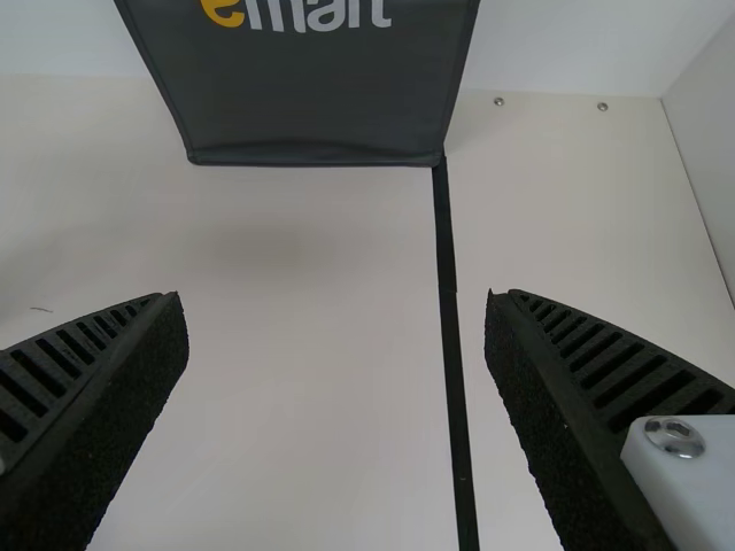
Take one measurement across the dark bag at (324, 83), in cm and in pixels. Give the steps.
Physical span ≈ 28.9 cm
Opposite edges: (156, 83), (458, 83)
Span in the image = 458 − 156 = 302 px
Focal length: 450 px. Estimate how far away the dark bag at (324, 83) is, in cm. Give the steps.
Depth = focal length × physical span ÷ span in the image = 450 × 28.9 ÷ 302 = 43.1 cm
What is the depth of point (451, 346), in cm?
44.8
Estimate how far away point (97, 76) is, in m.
0.577
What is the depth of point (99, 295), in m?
0.453
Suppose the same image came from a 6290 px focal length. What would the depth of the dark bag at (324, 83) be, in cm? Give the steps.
Depth = focal length × physical span ÷ span in the image = 6290 × 28.9 ÷ 302 = 601.9 cm
